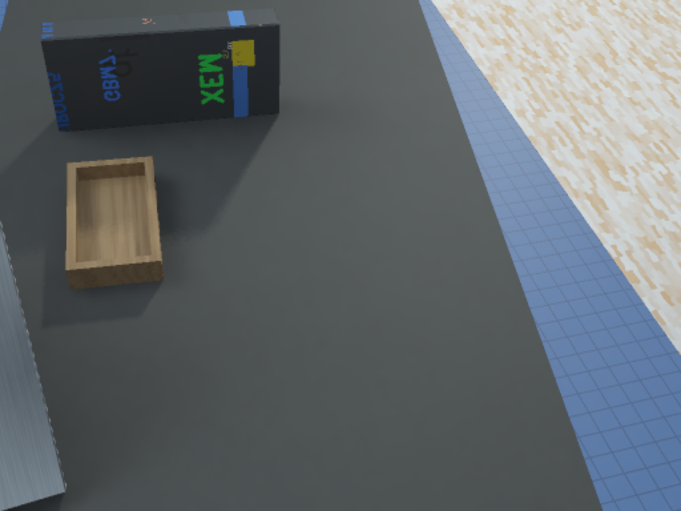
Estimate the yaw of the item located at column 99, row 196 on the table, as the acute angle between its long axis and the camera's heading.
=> 14 deg.
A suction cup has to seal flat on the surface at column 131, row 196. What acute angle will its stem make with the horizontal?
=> 90 deg.
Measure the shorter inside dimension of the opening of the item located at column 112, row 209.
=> 31 millimetres.
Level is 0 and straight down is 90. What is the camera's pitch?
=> 45 deg.
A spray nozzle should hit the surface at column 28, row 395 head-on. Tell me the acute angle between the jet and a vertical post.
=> 50 deg.
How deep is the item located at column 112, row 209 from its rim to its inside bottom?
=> 8 millimetres.
